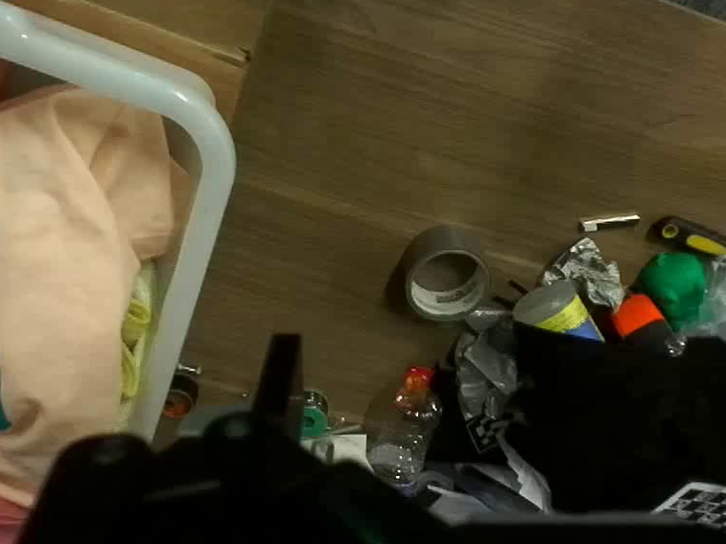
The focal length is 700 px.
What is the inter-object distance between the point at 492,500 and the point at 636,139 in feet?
1.504

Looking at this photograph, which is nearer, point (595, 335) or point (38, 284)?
point (38, 284)

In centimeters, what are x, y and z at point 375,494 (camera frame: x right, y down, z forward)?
(0.2, 2.9, 9.2)

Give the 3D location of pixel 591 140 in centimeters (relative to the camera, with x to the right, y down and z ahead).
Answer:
(22.0, -12.7, 67.7)

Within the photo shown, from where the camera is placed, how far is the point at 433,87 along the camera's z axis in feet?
2.123

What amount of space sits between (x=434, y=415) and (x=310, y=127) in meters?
0.359

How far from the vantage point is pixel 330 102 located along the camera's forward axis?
2.139 feet

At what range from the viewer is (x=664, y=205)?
2.341 ft

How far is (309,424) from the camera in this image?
828 millimetres

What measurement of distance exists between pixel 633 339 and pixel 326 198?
34.5 cm

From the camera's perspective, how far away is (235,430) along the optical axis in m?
0.114

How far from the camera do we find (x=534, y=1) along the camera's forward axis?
2.002 ft

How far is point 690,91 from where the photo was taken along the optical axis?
0.652 meters

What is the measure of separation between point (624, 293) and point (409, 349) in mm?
242

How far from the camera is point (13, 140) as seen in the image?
0.327 m

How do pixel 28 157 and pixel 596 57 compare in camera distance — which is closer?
pixel 28 157

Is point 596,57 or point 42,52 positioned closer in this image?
point 42,52

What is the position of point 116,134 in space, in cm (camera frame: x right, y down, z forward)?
(-12.1, -6.7, 34.3)

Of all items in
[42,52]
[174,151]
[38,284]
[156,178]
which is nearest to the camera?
[42,52]

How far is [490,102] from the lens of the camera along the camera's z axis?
0.656m

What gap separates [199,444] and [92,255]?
24.3 centimetres

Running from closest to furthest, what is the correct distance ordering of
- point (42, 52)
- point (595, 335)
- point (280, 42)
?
point (42, 52)
point (280, 42)
point (595, 335)

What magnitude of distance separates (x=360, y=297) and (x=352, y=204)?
4.42 inches
